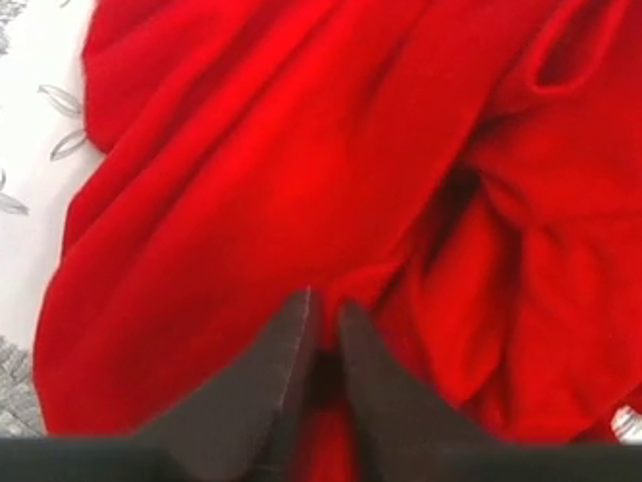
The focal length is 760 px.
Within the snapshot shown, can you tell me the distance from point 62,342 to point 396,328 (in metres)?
0.07

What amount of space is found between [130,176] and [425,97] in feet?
0.22

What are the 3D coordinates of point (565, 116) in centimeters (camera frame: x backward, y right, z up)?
(-13.6, 4.5, 2.3)

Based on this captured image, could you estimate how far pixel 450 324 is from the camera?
0.15 m

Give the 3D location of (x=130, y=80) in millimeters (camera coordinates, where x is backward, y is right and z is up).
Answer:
(-165, -42, 35)

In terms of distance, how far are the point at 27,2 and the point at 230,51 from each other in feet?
0.16

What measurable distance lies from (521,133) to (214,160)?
0.06 meters

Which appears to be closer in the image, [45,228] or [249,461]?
[249,461]

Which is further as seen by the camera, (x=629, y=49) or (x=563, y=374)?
(x=563, y=374)

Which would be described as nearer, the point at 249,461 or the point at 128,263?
the point at 249,461

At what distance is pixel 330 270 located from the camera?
0.511ft

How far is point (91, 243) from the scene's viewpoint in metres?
0.16

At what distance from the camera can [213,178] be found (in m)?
0.16

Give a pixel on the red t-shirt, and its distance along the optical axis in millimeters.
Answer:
(384, 135), 157 millimeters

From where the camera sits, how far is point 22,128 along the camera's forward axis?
178 millimetres

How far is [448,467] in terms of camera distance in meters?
0.04

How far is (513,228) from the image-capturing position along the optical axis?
14.8cm

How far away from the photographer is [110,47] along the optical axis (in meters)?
0.17
